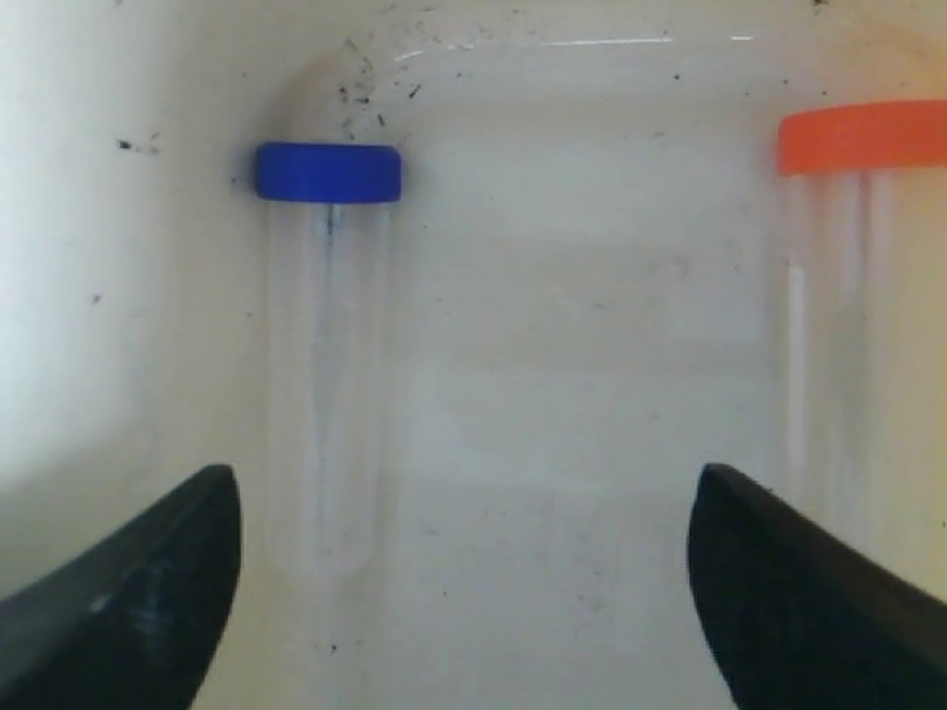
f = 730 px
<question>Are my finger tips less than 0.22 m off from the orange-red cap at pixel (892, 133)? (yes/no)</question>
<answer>Yes</answer>
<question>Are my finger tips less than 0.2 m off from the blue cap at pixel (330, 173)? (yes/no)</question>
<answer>Yes</answer>
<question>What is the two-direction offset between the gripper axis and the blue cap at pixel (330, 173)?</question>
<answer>0.032 m left, 0.045 m up</answer>
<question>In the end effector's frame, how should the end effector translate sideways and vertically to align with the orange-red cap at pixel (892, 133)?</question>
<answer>0.089 m right, 0.055 m up</answer>
